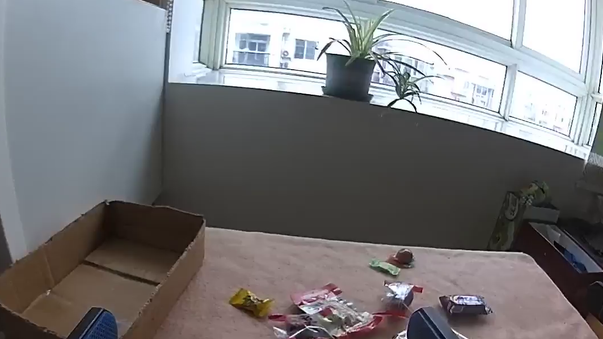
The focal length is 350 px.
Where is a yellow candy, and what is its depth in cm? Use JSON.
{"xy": [250, 301], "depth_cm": 39.7}
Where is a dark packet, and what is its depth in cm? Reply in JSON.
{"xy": [465, 304], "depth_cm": 39.7}
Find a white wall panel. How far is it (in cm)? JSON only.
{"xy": [81, 104], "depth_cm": 46.4}
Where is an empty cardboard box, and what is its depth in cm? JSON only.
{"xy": [98, 279], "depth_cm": 39.9}
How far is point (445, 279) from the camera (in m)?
0.48
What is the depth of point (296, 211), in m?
0.99
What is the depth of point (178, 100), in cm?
87.0
